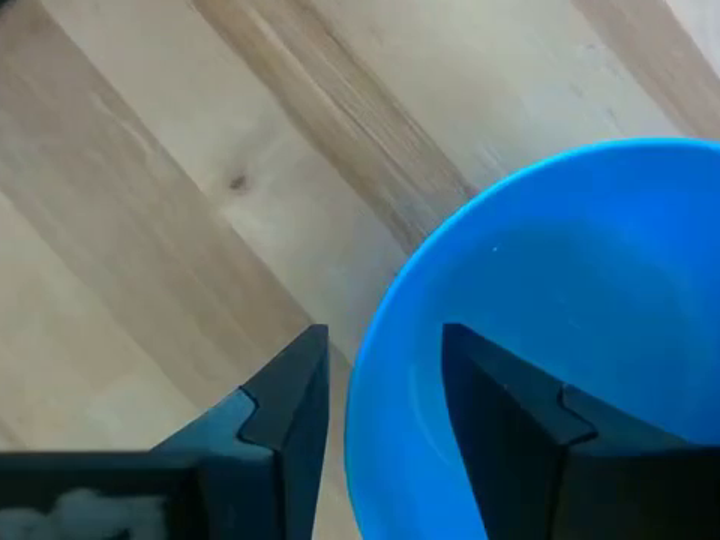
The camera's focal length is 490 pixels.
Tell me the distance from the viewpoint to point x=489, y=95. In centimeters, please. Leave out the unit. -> 13.4
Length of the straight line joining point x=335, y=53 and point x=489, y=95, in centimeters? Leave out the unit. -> 4.4
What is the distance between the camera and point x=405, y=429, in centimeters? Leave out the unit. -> 13.2
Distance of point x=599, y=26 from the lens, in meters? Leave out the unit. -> 0.133
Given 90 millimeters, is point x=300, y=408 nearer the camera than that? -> yep
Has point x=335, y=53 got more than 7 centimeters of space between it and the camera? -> yep
